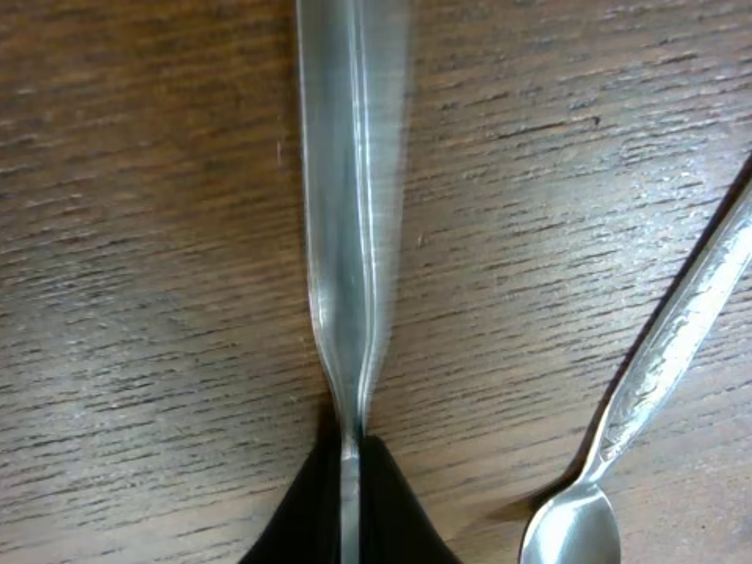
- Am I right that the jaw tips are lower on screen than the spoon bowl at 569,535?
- Nope.
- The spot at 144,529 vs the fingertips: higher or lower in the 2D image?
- Lower.
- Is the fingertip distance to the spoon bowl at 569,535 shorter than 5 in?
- Yep.
